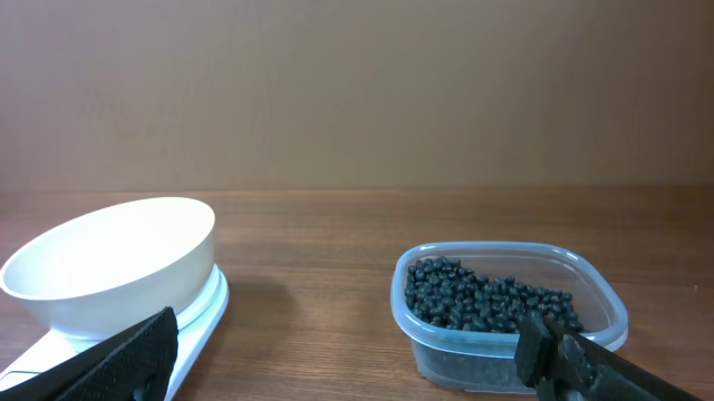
how far forward along the gripper's pointing direction is the white scale at (x=56, y=349) relative to the finger tips
Report lengths in mm. No need to be exact. Return JSON.
=> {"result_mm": 159}
Forward distance along the tool axis, fingertips to the white bowl at (x=117, y=265)? Report lengths in mm. No need to be exact. Return JSON.
=> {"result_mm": 245}
Where's the white scale at (x=56, y=349) relative to the claw, left or right? Return JSON.
=> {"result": "left"}
How far do the fingertips need to slide left or right to match up with the white bowl at (x=117, y=265)? Report lengths in mm. No need to be exact. Return JSON. Positive means right.
=> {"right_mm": -252}
